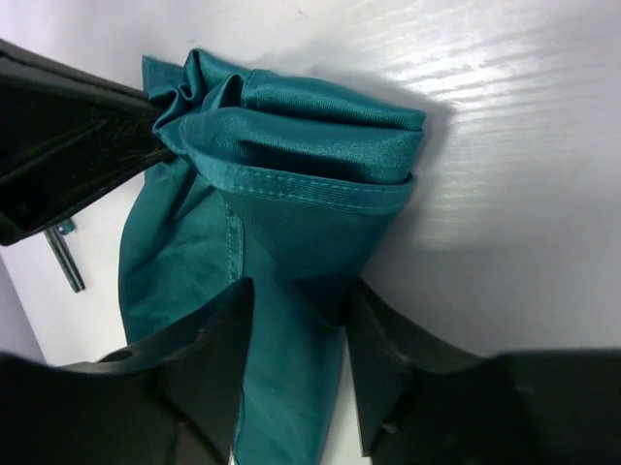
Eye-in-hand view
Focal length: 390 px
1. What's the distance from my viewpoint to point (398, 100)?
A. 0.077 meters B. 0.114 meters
B. 0.114 meters
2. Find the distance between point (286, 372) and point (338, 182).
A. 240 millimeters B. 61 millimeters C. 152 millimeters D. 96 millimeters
D. 96 millimeters
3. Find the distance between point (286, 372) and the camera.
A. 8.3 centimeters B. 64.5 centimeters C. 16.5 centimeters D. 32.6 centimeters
C. 16.5 centimeters
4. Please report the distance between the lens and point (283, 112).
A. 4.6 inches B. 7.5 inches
A. 4.6 inches
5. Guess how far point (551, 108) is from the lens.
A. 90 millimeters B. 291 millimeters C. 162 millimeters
A. 90 millimeters
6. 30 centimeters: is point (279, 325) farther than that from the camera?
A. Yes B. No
B. No
